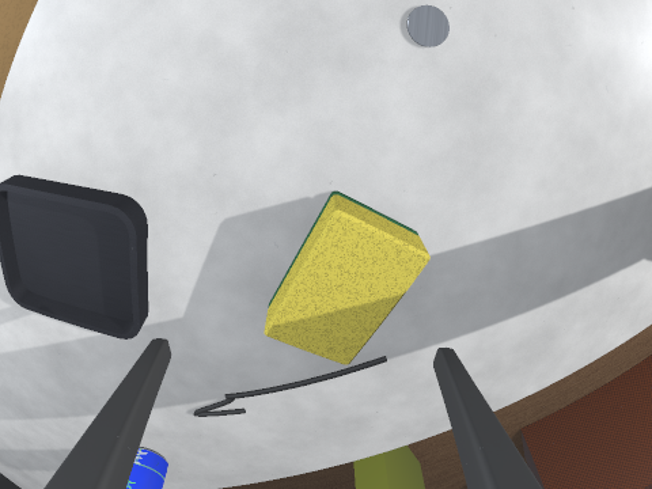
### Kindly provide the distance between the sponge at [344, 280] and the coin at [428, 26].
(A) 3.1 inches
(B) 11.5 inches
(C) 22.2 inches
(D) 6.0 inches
(D)

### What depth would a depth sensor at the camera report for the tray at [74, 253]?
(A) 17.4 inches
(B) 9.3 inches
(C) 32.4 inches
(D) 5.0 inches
(B)

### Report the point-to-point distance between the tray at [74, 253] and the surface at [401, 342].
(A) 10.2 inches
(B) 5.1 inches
(A)

